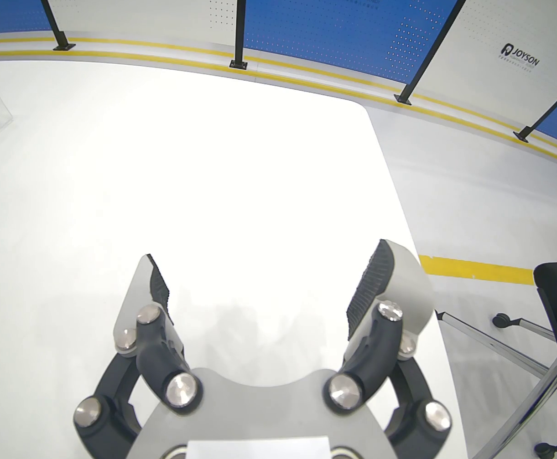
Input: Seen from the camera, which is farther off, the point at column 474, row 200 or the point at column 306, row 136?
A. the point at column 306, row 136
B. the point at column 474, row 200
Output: B
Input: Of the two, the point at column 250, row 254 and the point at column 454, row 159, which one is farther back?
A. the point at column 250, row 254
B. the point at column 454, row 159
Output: B
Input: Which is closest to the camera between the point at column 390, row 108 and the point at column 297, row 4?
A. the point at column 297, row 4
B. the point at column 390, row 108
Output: A
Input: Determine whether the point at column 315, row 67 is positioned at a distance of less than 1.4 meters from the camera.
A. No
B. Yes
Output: A
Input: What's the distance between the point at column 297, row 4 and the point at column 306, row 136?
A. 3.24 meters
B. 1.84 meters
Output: B
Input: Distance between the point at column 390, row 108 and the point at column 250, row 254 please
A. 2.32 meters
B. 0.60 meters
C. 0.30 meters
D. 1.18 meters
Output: A
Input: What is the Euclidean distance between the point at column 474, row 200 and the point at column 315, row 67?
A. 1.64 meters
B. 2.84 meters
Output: A
